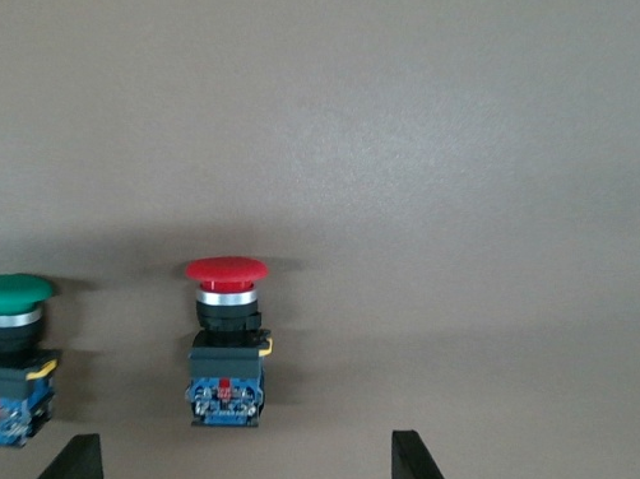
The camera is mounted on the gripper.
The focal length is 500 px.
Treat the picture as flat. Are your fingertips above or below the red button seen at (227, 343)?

below

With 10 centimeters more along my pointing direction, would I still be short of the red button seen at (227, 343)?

no

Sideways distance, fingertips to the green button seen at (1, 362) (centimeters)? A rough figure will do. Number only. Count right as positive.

-12

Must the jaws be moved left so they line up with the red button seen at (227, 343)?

yes

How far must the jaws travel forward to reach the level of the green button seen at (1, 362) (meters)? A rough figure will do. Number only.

0.07

